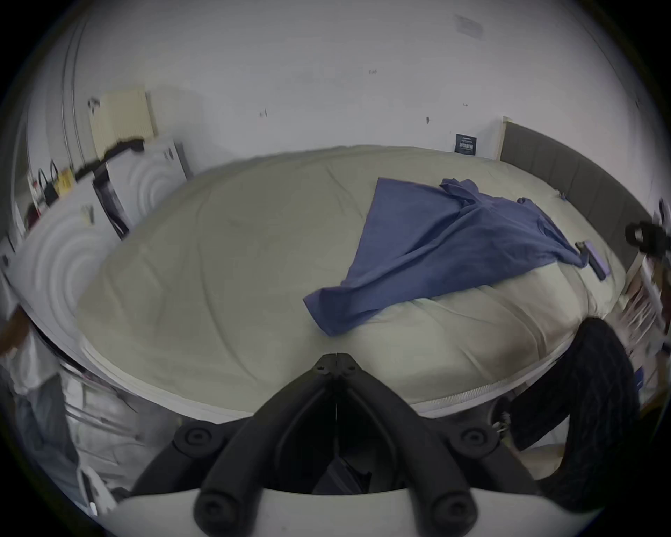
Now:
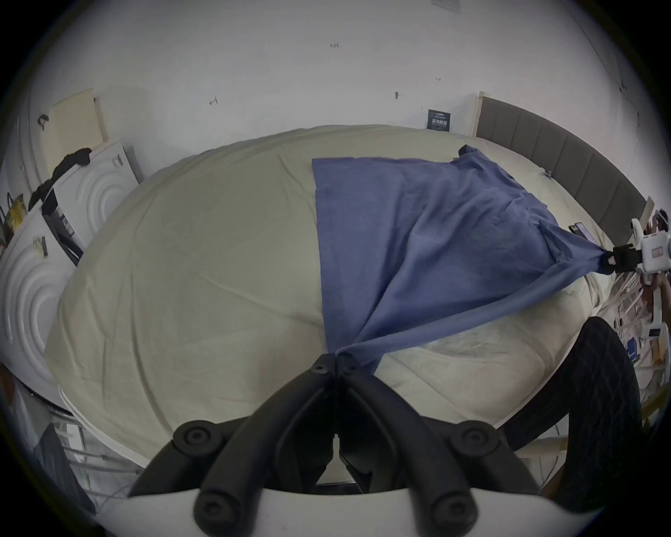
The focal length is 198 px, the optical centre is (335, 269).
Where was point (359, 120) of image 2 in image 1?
[394, 142]
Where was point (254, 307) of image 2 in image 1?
[319, 271]
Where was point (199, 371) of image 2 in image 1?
[269, 311]
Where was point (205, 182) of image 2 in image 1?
[262, 184]
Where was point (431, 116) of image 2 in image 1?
[459, 140]
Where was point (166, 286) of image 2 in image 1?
[238, 255]
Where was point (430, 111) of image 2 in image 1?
[458, 136]
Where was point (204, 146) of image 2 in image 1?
[252, 153]
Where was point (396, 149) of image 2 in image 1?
[426, 170]
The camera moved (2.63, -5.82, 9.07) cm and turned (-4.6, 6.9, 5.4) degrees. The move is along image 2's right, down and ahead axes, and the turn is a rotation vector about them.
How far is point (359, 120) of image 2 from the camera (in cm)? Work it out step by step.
Match in image 1: (394, 142)
Lens distortion: too large to triangulate
Depth ≈ 89.6 cm
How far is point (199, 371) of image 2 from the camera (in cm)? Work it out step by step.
Match in image 1: (269, 311)
Lens distortion: too large to triangulate
Depth ≈ 15.4 cm
